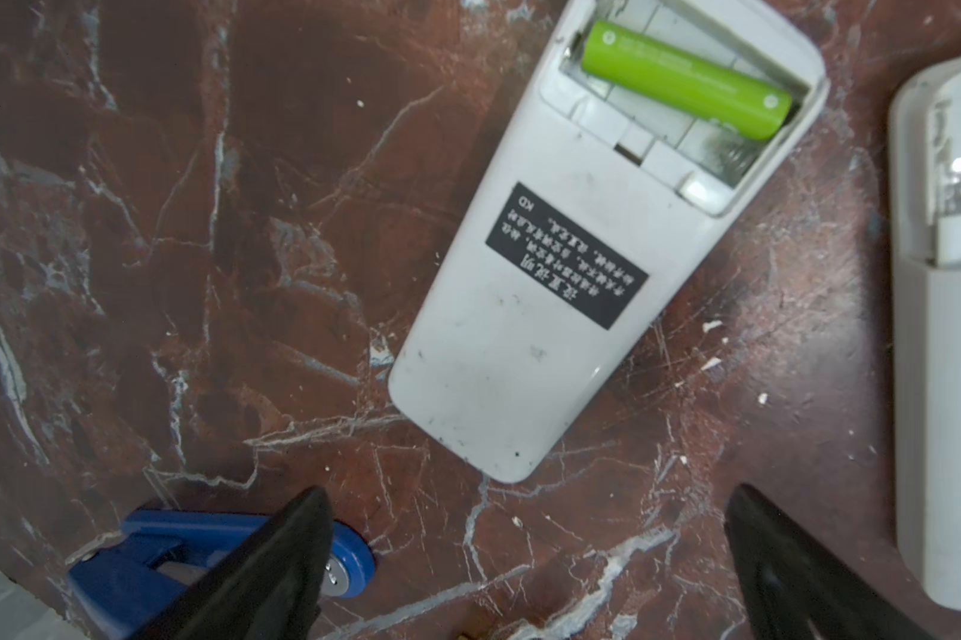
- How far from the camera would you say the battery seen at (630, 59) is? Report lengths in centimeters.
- The camera is 8.6cm from the battery seen at (630, 59).
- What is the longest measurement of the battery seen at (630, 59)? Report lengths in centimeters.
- It's 4.4cm long.
